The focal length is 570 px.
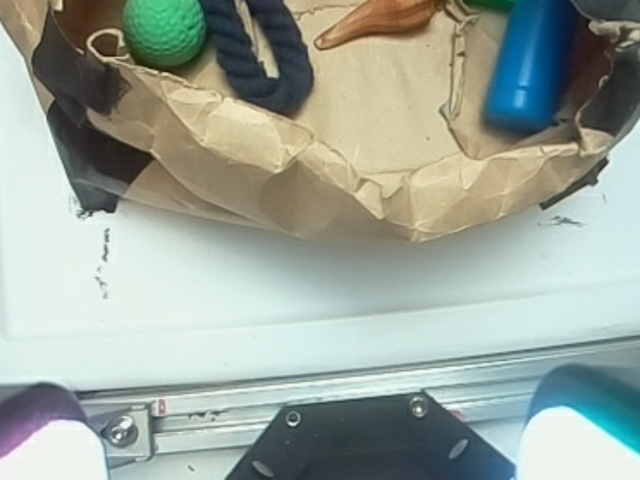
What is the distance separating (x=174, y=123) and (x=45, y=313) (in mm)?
148

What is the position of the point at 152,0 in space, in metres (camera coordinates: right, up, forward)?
(-0.079, 0.113, 0.259)

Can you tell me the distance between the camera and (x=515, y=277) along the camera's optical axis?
0.947ft

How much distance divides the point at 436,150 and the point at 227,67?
0.370ft

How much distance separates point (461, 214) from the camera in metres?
0.199

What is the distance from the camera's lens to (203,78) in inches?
11.11

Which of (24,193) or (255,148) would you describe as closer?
(255,148)

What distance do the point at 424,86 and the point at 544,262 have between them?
10.9 cm

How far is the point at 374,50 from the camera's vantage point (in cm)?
29.7

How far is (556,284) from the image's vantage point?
11.38 inches

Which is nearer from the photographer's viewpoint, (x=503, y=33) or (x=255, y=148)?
(x=255, y=148)

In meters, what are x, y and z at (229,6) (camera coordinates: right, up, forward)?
(-0.044, 0.114, 0.270)

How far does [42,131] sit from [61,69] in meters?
0.109

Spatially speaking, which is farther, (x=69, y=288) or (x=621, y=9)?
(x=69, y=288)

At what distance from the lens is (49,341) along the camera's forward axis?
10.88 inches

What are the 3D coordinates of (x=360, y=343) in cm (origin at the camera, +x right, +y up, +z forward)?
(2.0, -5.1, 28.3)

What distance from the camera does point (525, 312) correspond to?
287mm

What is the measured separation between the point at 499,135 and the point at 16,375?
27.2 centimetres

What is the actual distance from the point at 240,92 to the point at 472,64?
12.3cm

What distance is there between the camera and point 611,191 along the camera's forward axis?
0.960 feet

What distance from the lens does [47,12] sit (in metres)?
0.189
